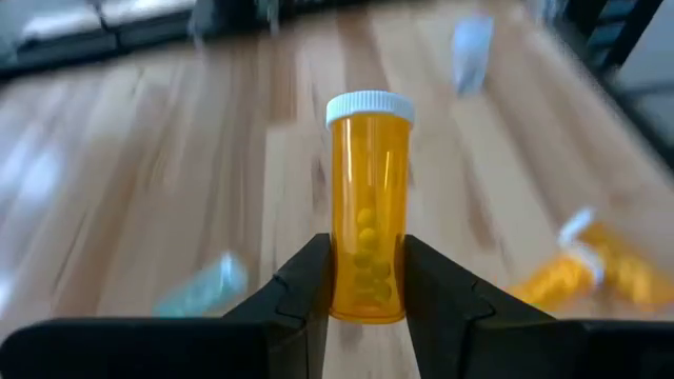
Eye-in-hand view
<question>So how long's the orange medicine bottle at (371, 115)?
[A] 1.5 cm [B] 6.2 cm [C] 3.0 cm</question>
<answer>[B]</answer>
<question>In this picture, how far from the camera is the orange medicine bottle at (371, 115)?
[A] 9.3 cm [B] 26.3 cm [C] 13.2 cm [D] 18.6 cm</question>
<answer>[A]</answer>
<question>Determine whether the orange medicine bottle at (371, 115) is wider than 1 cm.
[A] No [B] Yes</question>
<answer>[B]</answer>
